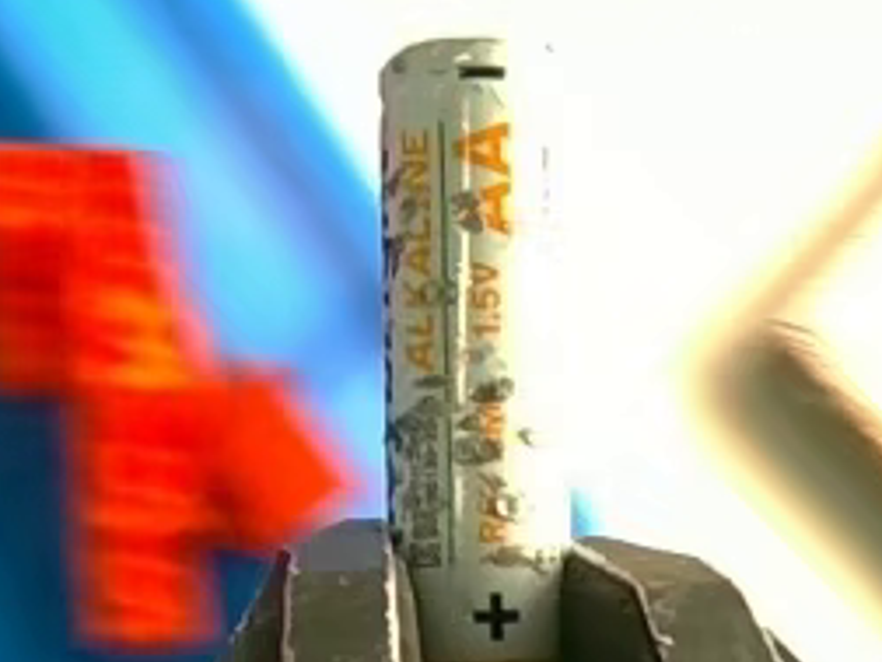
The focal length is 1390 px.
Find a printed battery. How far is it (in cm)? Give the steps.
Pixel: (477, 481)
Endpoints: (386, 365), (540, 359)
Size in the image = sqrt((540 - 386)**2 + (365 - 359)**2) = 154 px
Actual size ~ 1.2 cm
Depth = focal length * actual size / size in the image = 1390 * 1.2 / 154 = 10.8 cm
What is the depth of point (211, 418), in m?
0.219
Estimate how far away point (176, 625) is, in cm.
21.5
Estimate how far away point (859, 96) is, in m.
0.283
